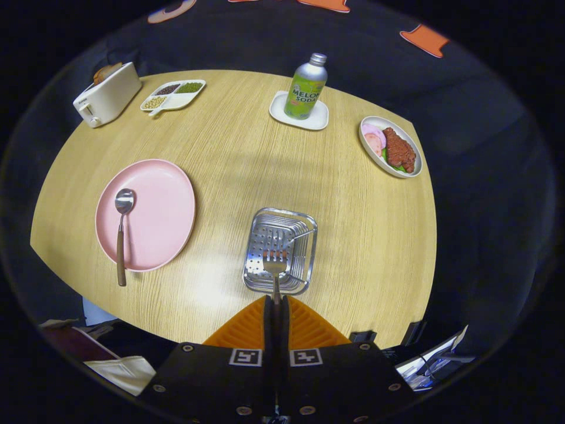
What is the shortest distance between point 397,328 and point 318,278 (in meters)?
0.237

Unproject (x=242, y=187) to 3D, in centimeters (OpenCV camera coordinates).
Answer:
(-6.6, -4.7, 31.1)

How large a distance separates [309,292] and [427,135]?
0.814 metres

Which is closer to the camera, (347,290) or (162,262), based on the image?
(162,262)

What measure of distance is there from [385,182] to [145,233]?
472 millimetres

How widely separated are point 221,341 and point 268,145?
13.91 inches

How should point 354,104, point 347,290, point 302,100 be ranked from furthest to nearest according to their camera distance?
point 354,104
point 302,100
point 347,290

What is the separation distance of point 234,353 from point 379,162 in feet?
1.392

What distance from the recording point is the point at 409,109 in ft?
1.614

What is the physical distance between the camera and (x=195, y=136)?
0.326m

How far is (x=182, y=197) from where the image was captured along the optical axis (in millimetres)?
278

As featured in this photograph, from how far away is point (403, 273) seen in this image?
0.316 metres

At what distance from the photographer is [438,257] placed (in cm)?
37.5

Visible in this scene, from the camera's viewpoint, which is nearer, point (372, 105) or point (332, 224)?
point (332, 224)

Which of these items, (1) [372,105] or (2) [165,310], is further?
(1) [372,105]

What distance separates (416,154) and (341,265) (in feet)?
1.252

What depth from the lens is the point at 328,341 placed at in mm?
73

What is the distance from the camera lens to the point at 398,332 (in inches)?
10.51

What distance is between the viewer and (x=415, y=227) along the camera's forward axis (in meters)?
0.356

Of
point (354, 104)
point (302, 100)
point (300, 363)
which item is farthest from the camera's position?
point (354, 104)

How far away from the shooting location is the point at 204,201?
11.42 inches

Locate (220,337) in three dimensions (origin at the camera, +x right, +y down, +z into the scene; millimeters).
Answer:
(-32, 75, 76)

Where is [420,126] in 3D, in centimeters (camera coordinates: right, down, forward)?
(55.0, -39.5, 54.4)
